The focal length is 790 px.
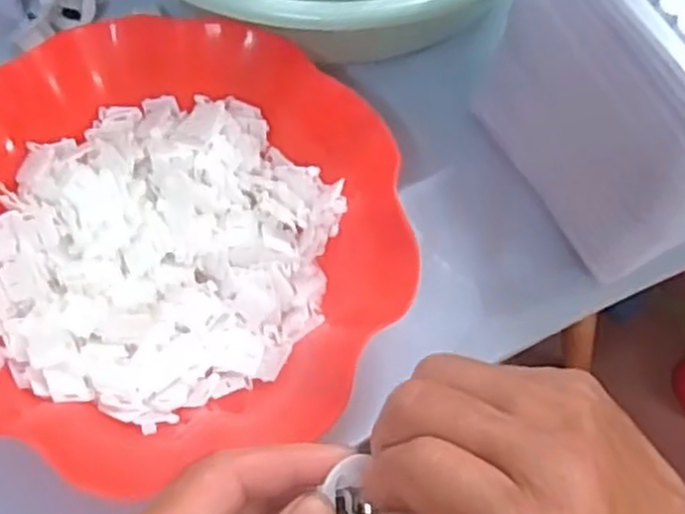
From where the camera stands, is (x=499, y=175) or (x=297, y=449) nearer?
(x=297, y=449)

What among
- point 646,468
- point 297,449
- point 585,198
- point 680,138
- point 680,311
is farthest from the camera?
point 680,311

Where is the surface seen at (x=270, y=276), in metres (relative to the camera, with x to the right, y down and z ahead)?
(-0.036, 0.010, 0.391)

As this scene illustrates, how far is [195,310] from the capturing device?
1.275 feet

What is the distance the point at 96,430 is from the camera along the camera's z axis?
0.336 meters

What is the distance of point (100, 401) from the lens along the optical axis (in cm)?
34.6

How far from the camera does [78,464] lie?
12.17 inches

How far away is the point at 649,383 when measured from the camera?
45.75 inches

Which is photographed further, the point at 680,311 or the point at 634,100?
the point at 680,311

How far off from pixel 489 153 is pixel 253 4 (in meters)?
0.155

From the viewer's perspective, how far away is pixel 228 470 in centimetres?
24.2

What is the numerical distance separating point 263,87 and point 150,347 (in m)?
0.142

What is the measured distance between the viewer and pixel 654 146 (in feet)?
1.099

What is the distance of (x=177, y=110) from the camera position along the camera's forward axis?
1.364ft

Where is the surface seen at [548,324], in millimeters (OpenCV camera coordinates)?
(103, 34, 402)

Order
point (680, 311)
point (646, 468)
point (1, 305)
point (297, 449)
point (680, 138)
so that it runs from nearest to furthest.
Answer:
point (646, 468) < point (297, 449) < point (680, 138) < point (1, 305) < point (680, 311)

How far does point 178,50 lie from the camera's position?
404mm

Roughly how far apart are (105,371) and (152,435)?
0.039 metres

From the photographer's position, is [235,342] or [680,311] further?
[680,311]

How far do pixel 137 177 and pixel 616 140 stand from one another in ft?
0.746

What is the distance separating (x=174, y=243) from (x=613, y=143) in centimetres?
20.9

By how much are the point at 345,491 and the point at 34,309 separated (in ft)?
0.626

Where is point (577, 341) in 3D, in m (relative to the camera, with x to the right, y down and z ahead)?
(0.274, 0.100, 0.940)
